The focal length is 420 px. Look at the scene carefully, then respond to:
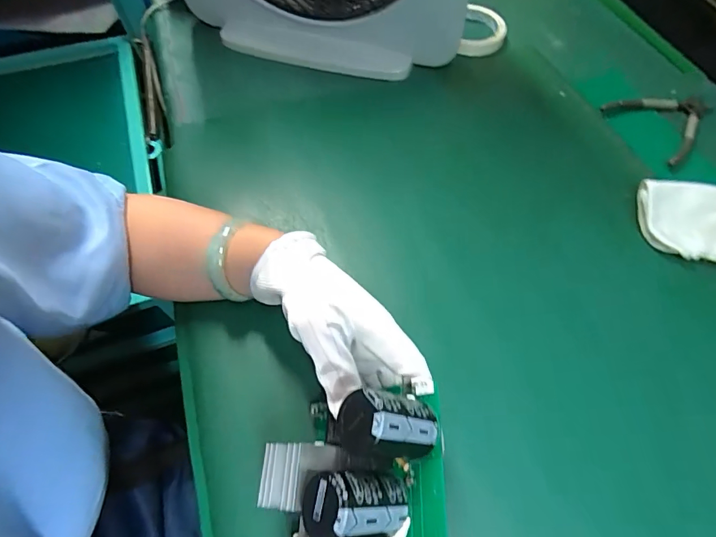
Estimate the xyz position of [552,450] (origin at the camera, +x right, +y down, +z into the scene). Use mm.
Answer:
(159, 149, 337)

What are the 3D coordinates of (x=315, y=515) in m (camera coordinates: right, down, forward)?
(-0.022, 0.130, 0.225)

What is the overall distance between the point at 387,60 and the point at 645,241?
36.0 cm

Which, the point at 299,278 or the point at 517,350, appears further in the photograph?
the point at 517,350

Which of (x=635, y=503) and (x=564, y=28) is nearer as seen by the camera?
(x=635, y=503)

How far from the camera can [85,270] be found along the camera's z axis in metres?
0.302

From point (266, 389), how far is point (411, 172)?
0.892ft

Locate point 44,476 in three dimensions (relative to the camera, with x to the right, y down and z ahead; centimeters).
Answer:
(-19.1, 12.7, 26.8)

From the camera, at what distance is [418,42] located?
493 mm

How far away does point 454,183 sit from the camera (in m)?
0.443

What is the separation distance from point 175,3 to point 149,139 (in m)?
0.193

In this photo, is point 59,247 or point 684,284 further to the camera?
point 684,284

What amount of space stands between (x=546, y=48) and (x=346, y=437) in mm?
586

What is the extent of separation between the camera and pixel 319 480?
0.759 ft

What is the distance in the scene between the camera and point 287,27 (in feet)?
1.705

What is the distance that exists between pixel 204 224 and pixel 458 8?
0.361 m

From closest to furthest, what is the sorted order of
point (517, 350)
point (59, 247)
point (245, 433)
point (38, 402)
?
1. point (38, 402)
2. point (59, 247)
3. point (245, 433)
4. point (517, 350)

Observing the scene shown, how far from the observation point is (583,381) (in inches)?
13.94

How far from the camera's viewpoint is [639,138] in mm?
464

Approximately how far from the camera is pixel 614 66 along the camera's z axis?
1.736ft

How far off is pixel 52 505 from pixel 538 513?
33.8cm

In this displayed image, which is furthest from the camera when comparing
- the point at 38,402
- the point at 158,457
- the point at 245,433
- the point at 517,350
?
the point at 158,457

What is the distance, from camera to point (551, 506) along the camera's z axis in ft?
1.061
